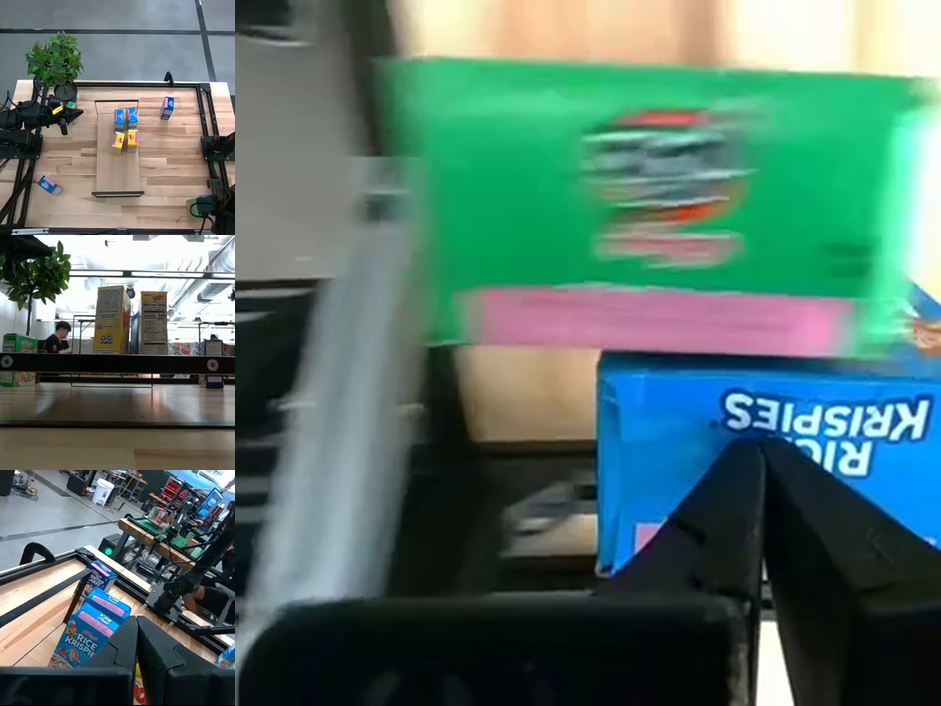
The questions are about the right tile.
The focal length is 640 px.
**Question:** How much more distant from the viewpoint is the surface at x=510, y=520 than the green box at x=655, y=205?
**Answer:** 14.6 cm

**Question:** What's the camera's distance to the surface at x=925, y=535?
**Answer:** 10.2 cm

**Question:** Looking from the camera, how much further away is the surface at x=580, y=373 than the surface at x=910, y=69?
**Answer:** 5.5 cm

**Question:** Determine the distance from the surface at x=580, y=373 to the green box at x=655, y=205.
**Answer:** 14.9 cm

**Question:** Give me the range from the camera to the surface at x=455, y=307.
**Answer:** 9.7 cm

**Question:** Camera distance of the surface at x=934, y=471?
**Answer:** 9.8 cm

